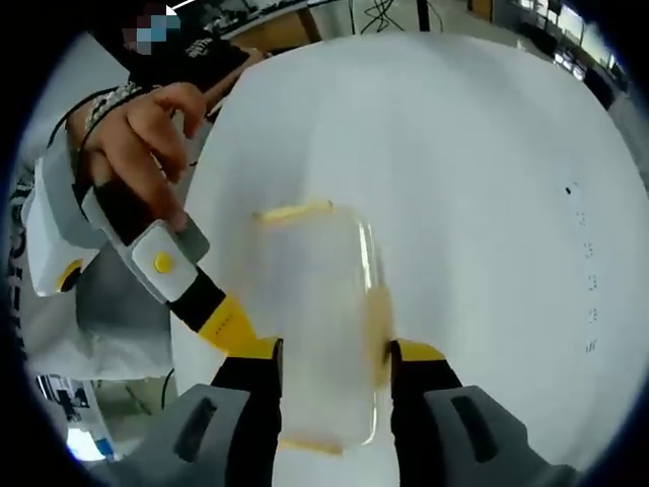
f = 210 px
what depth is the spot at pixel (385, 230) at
About 20.3 cm
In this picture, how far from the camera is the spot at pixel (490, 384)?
About 13.5 cm
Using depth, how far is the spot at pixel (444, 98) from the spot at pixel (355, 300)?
About 30.2 cm
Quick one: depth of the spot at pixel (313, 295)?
About 20.5 cm
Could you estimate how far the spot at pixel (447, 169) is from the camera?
About 20.1 cm
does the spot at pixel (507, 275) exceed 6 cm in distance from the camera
Yes
